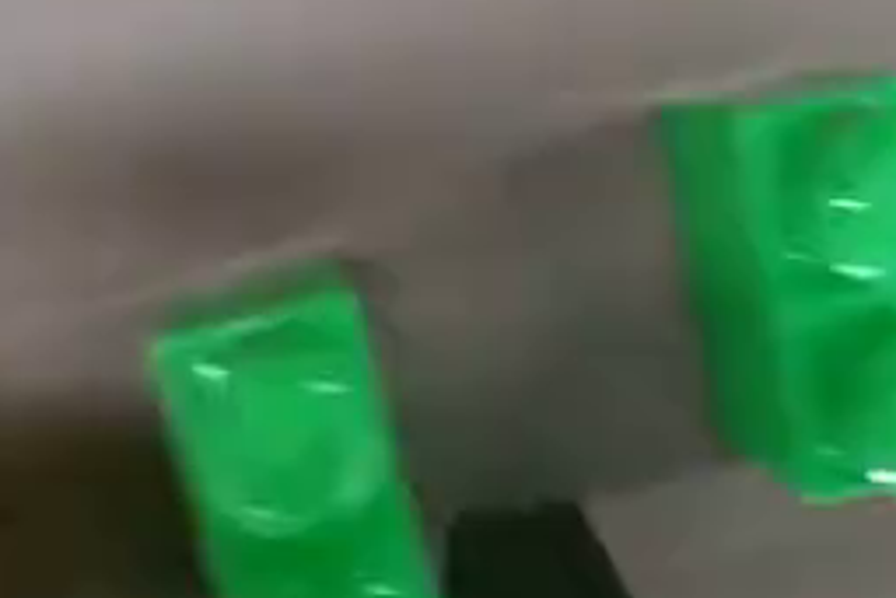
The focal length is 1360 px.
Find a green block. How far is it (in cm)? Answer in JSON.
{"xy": [838, 204], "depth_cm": 19.3}
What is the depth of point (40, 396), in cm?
23.6
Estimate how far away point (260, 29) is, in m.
0.236
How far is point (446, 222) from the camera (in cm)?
23.9
